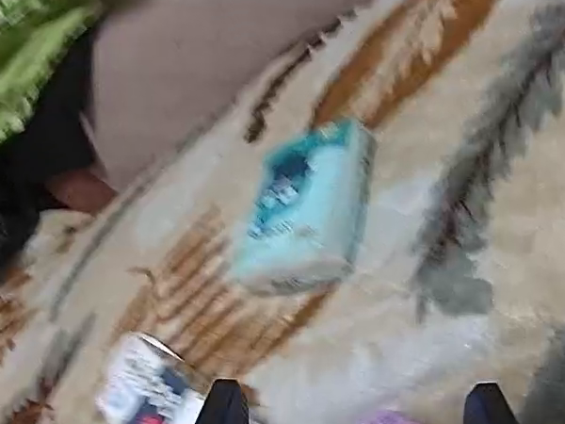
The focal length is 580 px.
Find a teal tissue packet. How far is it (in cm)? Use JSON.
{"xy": [301, 237], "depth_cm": 23.1}
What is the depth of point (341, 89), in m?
0.324
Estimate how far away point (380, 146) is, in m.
0.262
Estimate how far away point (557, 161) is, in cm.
18.6
